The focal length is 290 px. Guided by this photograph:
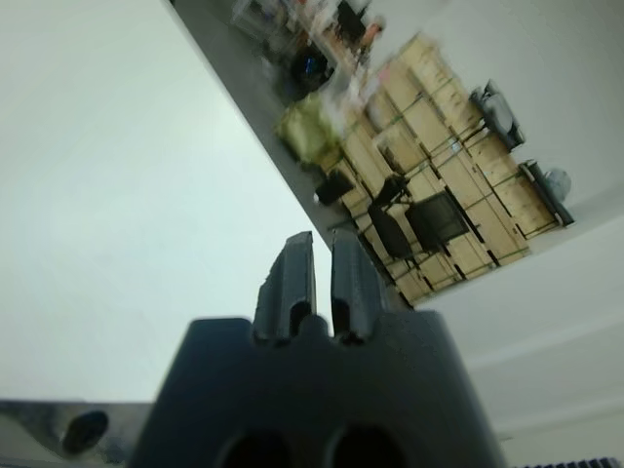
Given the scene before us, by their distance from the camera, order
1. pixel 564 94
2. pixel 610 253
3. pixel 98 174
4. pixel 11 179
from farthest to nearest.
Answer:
pixel 564 94 > pixel 610 253 > pixel 98 174 > pixel 11 179

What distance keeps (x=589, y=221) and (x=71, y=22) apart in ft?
10.09

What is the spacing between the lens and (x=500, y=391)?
257.7 centimetres

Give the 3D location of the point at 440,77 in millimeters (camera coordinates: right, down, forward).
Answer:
(1110, -1624, 2712)

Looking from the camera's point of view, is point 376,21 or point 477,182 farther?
point 376,21

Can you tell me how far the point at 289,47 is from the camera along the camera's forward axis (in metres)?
3.59

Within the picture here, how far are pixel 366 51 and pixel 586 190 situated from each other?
2.54 meters

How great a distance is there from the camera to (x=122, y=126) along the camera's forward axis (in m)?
0.38

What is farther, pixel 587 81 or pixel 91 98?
pixel 587 81

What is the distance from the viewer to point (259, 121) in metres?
2.50

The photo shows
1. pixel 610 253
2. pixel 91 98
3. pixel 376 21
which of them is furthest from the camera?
pixel 376 21

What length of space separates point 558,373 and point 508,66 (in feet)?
9.01

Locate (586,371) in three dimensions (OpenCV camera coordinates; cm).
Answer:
(215.5, 99.4, 230.4)

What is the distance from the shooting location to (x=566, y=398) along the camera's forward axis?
2.38m

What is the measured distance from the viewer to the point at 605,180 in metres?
2.40

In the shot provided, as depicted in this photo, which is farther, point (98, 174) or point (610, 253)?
point (610, 253)

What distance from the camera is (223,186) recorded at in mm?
472

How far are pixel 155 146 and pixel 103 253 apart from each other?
7.71 inches

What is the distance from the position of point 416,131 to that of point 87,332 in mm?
3050

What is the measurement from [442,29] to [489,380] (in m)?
3.40

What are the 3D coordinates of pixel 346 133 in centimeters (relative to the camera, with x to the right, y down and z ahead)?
(23.1, -110.4, 272.7)

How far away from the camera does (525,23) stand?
2.55 m

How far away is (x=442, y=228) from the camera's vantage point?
7.799ft
